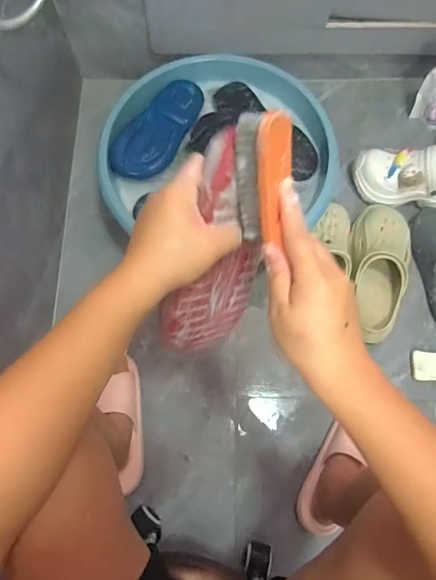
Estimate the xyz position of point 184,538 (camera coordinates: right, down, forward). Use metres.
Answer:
(-0.063, 0.468, 0.753)

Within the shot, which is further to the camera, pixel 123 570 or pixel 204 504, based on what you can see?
pixel 204 504

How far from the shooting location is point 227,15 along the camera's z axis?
893 millimetres

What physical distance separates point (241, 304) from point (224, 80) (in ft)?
2.130

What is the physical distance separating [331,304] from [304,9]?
827mm

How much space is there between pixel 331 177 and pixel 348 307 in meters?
0.534

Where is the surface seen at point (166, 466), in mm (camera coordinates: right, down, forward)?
(-103, 349, 792)

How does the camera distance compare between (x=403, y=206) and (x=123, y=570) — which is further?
(x=403, y=206)

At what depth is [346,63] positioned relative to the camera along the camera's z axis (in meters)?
1.082

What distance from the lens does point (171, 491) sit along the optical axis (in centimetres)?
77.7

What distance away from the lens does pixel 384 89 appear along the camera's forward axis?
1.098 m

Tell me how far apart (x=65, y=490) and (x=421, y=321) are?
2.584 ft

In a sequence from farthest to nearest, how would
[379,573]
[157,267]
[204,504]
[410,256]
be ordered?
1. [410,256]
2. [204,504]
3. [379,573]
4. [157,267]

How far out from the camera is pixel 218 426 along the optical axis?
2.705 ft

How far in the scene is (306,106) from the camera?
870mm

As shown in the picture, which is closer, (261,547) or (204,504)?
(261,547)

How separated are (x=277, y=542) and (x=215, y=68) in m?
0.965

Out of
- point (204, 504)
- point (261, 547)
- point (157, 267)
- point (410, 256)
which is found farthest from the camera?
point (410, 256)

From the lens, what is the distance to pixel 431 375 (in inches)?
33.57

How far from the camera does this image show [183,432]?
81.7 cm

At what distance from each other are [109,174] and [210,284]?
0.515 meters

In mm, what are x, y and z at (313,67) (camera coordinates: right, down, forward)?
(241, -569, 1099)

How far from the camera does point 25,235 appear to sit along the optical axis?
723 millimetres
